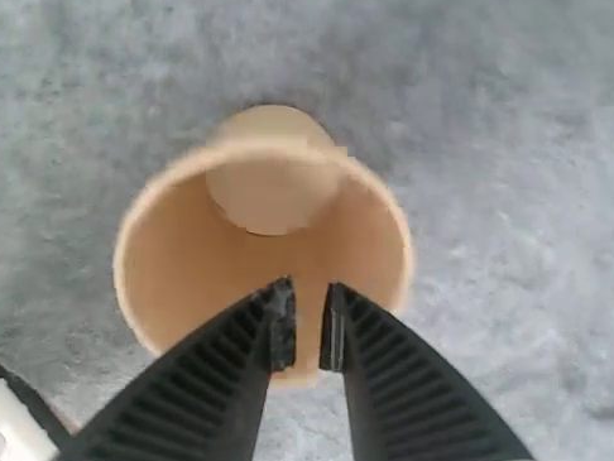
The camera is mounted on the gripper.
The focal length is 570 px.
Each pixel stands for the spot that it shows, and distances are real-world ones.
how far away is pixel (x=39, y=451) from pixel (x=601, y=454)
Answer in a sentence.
My estimate is 274 millimeters.

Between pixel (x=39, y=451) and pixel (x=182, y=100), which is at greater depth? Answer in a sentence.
Pixel (x=39, y=451) is further.

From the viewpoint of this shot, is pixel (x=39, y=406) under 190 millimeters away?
No.

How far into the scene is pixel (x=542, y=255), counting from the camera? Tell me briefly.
Close to 244 millimeters.

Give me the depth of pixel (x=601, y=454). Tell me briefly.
Estimated at 292 millimeters.

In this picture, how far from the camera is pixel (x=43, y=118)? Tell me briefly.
Estimated at 215 millimeters.

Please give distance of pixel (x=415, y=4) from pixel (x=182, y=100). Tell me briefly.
approx 92 millimeters

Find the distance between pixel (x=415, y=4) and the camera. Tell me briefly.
Estimated at 200 millimeters.

